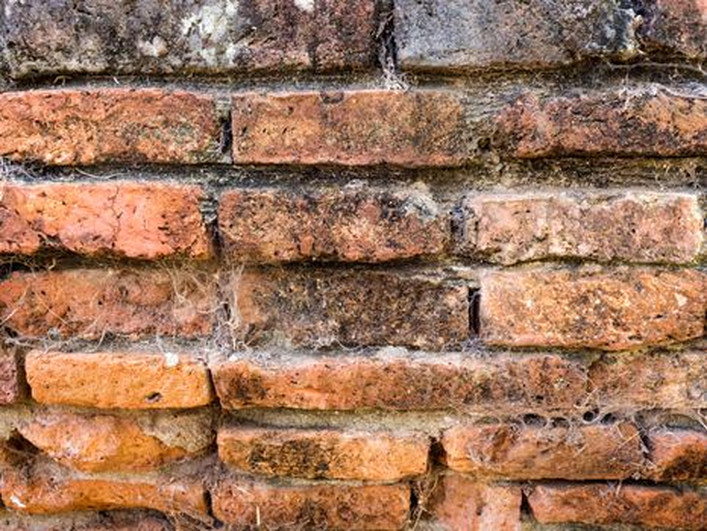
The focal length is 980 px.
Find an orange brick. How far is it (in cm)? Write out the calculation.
Pixel: (351, 129)
Edges: (232, 126), (463, 129)
Size in the image = √((463 - 232)² + (129 - 126)²) = 231 px
Physical size ≈ 19.1 cm
Distance from the camera = focal length · physical size / size in the image = 980 · 19.1 / 231 = 81.0 cm
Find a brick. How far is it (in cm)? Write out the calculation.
Pixel: (404, 384)
Edges: (216, 384), (586, 384)
Size in the image = 586 - 216 = 370 px
Physical size ≈ 31.7 cm
Distance from the camera = focal length · physical size / size in the image = 980 · 31.7 / 370 = 84.0 cm
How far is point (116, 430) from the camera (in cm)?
87.4
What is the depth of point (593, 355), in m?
0.836
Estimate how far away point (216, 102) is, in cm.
82.0
